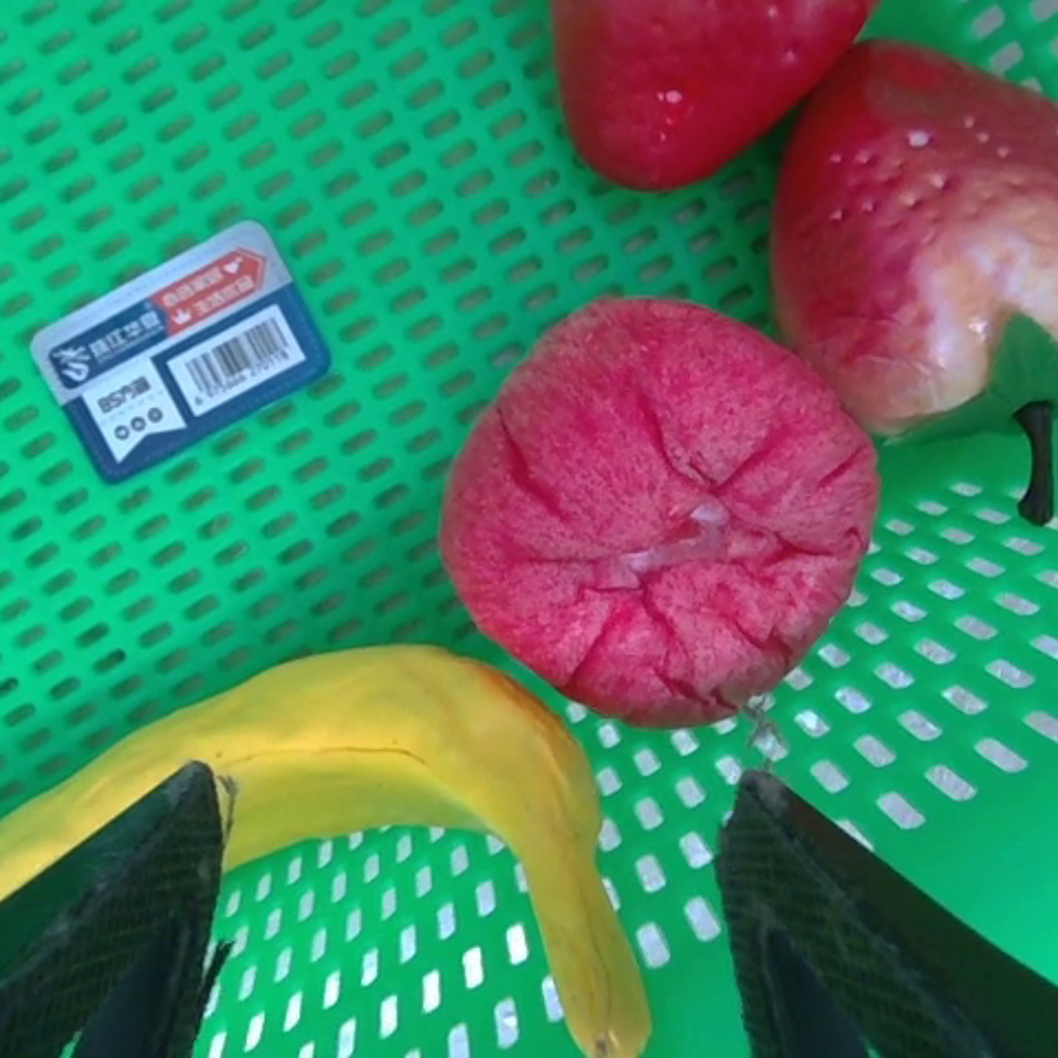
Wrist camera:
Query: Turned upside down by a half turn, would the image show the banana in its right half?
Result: Yes
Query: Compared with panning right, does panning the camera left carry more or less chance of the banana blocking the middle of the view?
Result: More
